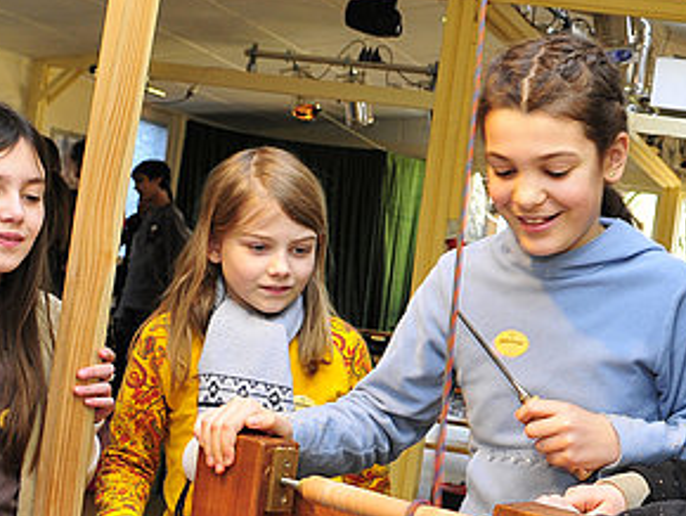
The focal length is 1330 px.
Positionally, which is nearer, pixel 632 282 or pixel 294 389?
pixel 632 282

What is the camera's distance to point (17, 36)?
9832 millimetres

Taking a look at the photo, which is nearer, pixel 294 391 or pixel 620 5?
pixel 294 391

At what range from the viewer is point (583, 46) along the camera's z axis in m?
1.50

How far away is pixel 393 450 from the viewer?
1658mm

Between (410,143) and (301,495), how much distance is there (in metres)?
13.2

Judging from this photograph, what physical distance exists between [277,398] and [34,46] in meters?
8.70

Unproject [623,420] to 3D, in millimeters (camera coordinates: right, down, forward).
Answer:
(293, 169, 1363)

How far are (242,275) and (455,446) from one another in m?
3.29

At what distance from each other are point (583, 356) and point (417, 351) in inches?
9.1

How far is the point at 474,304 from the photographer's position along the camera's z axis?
160cm

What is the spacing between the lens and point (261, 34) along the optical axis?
9.91 meters

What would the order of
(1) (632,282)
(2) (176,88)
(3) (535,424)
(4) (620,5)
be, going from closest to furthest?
(3) (535,424) → (1) (632,282) → (4) (620,5) → (2) (176,88)

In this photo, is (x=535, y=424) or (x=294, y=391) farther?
(x=294, y=391)

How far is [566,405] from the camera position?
129cm

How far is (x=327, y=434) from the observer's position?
1.51 metres

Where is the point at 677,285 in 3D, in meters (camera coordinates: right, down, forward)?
(0.39, 0.03, 1.51)

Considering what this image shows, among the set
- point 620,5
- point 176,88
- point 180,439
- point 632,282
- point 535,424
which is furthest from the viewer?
point 176,88

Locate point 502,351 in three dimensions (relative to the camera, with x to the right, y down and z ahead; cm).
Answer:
(18, 11, 153)

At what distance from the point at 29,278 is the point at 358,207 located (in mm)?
13061

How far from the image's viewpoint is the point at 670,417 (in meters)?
1.48

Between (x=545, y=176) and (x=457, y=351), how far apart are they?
0.24 m

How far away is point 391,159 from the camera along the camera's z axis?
14.9 meters
